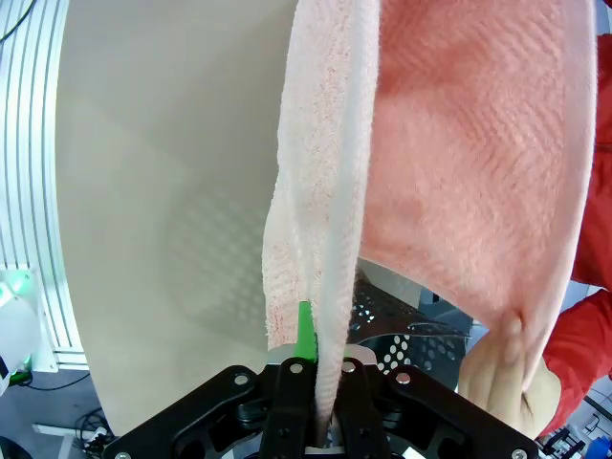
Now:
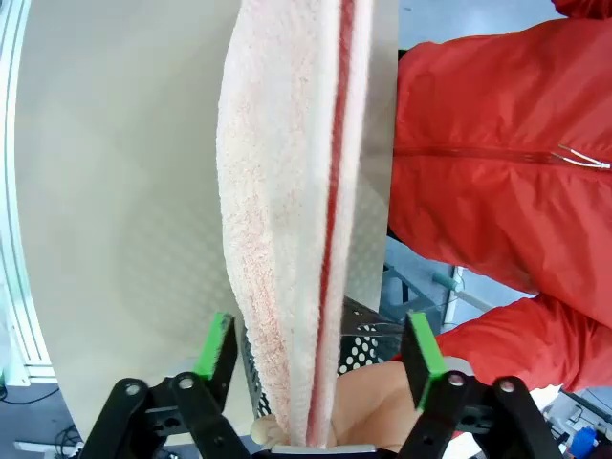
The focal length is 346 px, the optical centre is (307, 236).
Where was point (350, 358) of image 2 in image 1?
[388, 356]
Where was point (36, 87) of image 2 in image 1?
[80, 71]
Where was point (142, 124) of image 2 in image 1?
[192, 113]
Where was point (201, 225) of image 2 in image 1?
[248, 217]
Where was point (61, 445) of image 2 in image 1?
[81, 429]
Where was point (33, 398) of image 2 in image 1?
[60, 384]
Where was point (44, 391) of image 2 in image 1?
[72, 378]
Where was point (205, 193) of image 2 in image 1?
[254, 185]
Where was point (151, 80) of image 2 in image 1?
[201, 69]
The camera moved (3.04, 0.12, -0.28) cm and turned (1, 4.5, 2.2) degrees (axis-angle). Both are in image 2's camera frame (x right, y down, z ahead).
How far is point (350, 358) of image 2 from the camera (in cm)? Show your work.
Same point in image 1: (388, 356)
Lens distortion: too large to triangulate
Depth by eye ≈ 59.3 cm
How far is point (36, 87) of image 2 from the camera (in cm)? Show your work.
Same point in image 1: (80, 71)
Lens distortion: too large to triangulate
Depth by eye ≈ 34.0 cm
